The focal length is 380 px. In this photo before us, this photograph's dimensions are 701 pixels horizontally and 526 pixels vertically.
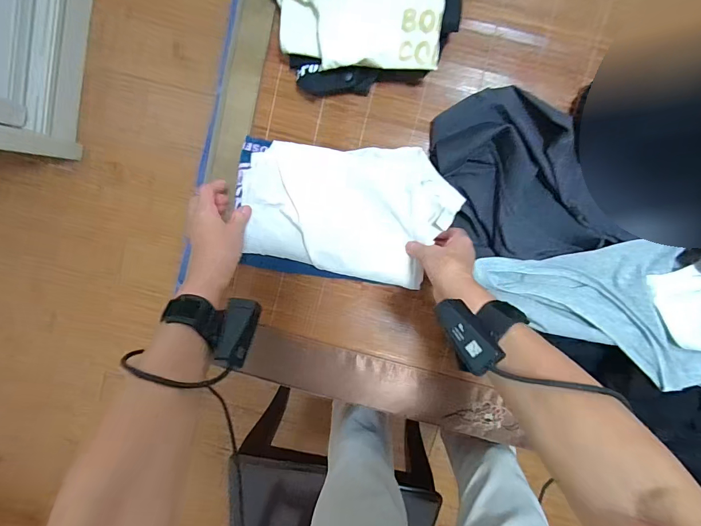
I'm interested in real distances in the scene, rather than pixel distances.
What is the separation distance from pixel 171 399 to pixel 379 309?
333 millimetres

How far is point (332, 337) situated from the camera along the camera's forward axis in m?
0.600

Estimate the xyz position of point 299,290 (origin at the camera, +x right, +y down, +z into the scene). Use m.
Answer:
(-0.082, 0.043, 0.602)

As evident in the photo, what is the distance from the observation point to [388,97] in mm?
542

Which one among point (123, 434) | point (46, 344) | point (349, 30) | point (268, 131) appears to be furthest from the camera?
point (46, 344)

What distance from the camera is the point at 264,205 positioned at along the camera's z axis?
1.754 ft

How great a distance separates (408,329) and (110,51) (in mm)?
1156

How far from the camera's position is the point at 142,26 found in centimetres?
108.5

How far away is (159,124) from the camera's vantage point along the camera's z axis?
1.152 m

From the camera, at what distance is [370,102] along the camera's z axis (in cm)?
54.4

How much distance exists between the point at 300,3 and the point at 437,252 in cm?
36.0

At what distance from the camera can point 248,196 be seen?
0.543m

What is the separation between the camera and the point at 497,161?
1.701ft

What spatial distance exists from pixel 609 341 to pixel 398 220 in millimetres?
314

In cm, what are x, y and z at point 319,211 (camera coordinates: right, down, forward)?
(-4.4, -7.2, 52.8)

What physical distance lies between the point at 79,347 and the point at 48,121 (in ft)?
2.505

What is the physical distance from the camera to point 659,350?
466 millimetres

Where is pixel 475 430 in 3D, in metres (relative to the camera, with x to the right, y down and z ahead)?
(0.204, 0.273, 0.613)

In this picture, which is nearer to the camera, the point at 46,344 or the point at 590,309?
the point at 590,309

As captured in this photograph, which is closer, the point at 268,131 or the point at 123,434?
the point at 123,434

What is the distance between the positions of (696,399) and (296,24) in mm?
727

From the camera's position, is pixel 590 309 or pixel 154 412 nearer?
pixel 154 412

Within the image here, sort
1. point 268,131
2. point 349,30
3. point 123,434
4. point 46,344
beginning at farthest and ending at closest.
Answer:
1. point 46,344
2. point 268,131
3. point 349,30
4. point 123,434
